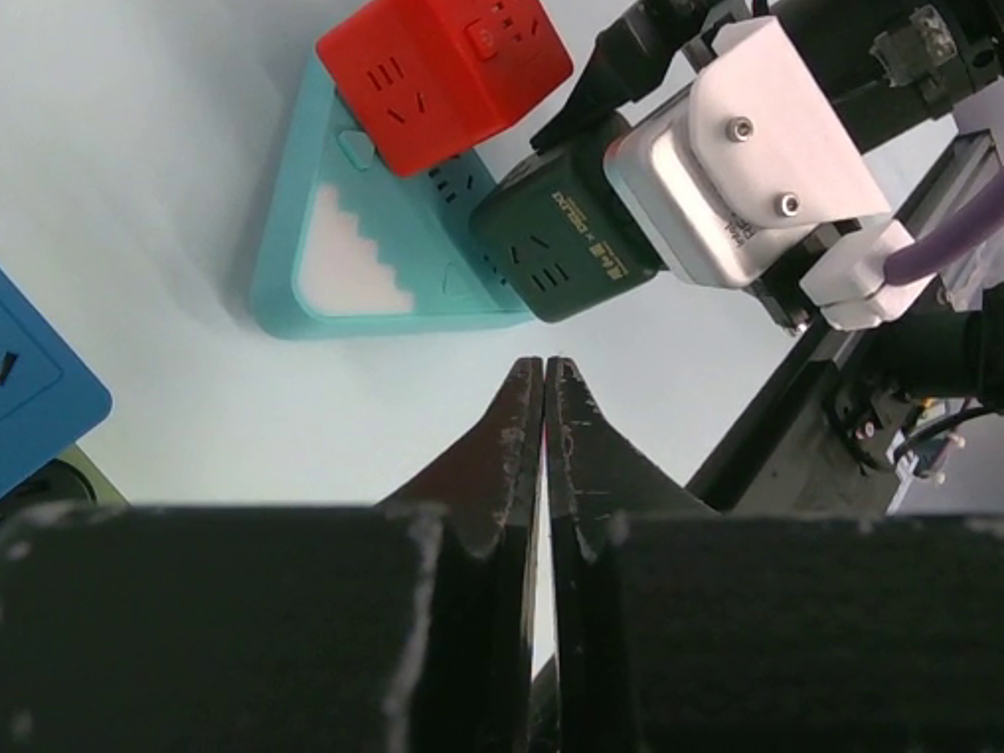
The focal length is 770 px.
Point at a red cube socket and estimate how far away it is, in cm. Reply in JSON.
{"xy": [453, 52], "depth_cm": 24.5}
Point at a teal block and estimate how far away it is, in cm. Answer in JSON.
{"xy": [370, 250], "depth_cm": 28.6}
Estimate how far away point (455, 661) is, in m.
0.04
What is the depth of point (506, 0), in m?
0.26
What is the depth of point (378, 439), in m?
0.33
